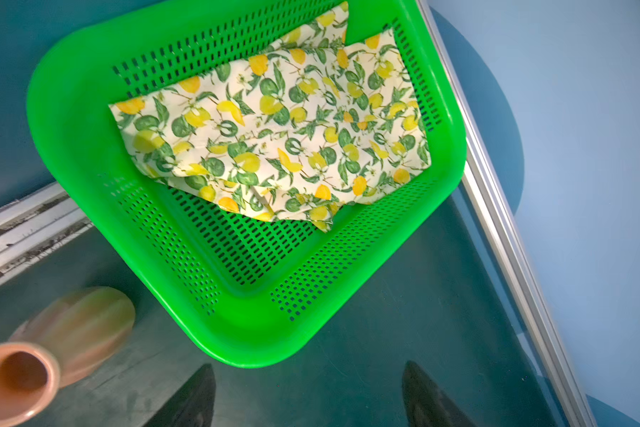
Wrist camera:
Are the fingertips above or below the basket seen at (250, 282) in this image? Below
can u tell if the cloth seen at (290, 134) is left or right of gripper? Left
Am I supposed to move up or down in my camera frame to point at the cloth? Up
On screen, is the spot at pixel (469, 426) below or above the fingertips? Below
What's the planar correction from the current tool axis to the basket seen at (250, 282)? 0.072 m to the left and 0.102 m down
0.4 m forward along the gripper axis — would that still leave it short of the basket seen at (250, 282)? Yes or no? No
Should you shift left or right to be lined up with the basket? Left
